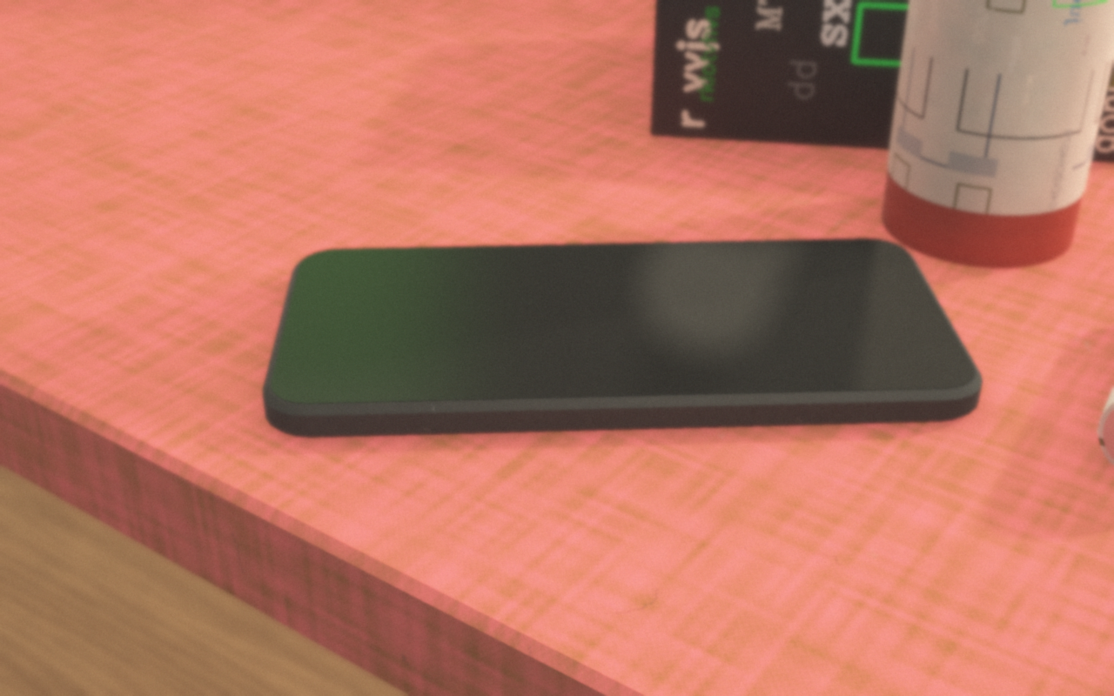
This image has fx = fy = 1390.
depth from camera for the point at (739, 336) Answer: Approximately 30.3 centimetres
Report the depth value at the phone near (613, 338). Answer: Approximately 30.2 centimetres
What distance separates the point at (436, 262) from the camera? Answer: Approximately 33.3 centimetres
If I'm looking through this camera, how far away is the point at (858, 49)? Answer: Approximately 39.8 centimetres
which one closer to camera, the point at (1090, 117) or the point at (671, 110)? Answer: The point at (1090, 117)
